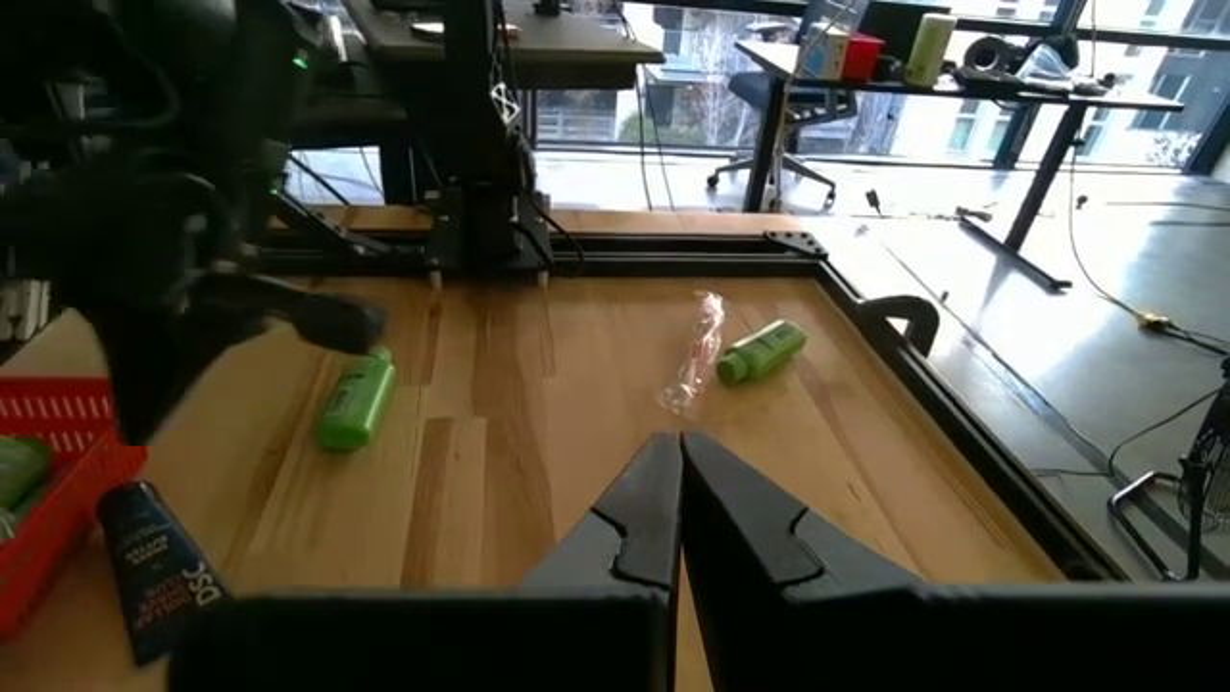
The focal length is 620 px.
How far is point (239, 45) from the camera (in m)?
0.25
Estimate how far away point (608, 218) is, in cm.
78.4
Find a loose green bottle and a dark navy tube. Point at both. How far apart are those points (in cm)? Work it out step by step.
Loose green bottle: pixel (358, 400), depth ≈ 43.5 cm
Dark navy tube: pixel (145, 550), depth ≈ 32.5 cm
Offset in the image plane ≈ 9.7 cm
Depth offset = 43.5 − 32.5 = 11.0 cm
Distance = √(offset in the image plane² + depth offset²) = √(9.7² + 11.0²) = 14.7 cm
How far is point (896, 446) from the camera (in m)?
0.48
